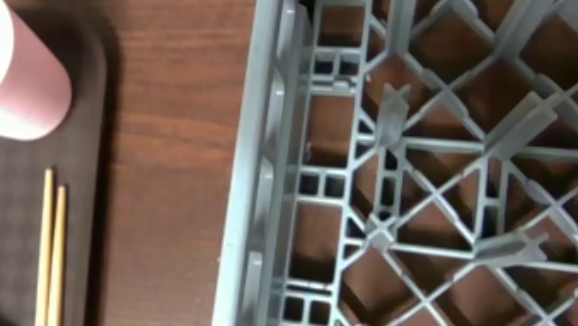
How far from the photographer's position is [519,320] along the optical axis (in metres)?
0.285

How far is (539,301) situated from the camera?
283 mm

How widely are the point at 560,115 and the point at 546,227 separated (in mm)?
57

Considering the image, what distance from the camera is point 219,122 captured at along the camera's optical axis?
13.03 inches

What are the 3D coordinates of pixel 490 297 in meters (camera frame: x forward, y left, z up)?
(0.291, -0.100, -0.069)

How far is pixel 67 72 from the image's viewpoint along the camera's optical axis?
0.346m

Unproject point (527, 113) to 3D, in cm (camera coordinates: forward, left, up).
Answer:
(28.1, -11.1, 2.3)

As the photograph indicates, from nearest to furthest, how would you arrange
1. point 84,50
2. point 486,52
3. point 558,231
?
point 558,231 → point 486,52 → point 84,50

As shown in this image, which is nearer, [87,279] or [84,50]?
[87,279]

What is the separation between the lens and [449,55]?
31.7 centimetres

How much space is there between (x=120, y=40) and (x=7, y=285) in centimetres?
17.2

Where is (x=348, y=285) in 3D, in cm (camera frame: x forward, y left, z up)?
(30.2, -3.1, -6.7)

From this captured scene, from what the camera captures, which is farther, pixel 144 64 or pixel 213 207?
pixel 144 64

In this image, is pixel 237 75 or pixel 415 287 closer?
pixel 415 287

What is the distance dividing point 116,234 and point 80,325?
57 mm

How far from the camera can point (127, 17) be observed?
1.159 ft

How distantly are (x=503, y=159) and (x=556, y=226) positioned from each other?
40mm

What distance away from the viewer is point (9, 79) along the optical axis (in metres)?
0.264

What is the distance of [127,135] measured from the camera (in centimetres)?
33.7

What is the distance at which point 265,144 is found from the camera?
0.244m

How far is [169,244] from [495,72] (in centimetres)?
20.1

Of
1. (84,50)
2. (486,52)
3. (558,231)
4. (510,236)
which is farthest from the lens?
(84,50)

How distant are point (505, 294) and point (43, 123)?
0.898ft
